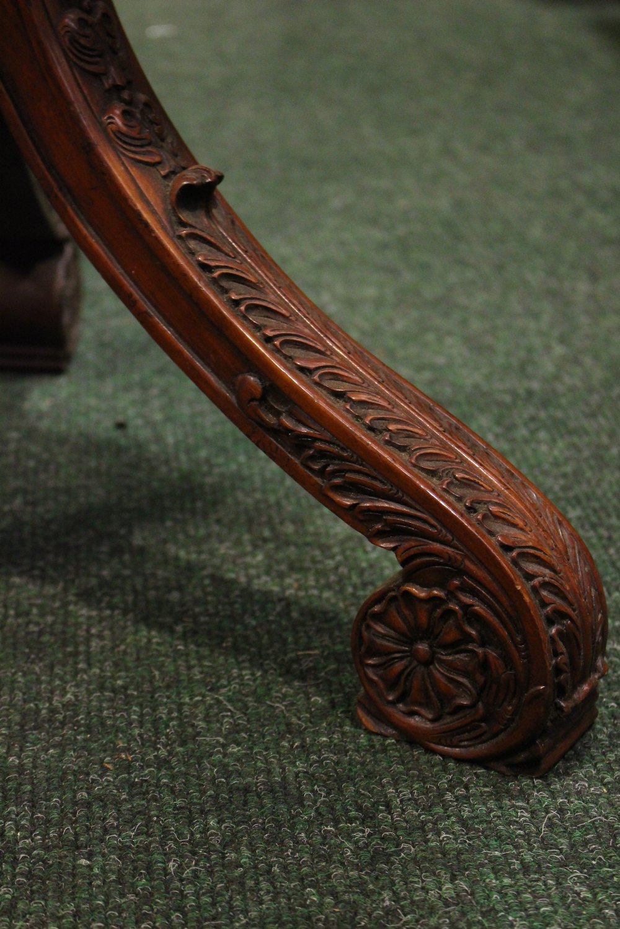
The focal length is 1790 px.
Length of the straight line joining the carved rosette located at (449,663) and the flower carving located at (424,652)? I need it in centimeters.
1.0 cm.

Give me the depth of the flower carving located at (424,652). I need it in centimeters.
63.6 cm.

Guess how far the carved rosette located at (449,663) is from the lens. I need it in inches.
25.0 in.

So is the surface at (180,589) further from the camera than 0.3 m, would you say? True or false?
True.

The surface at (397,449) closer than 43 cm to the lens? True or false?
False.

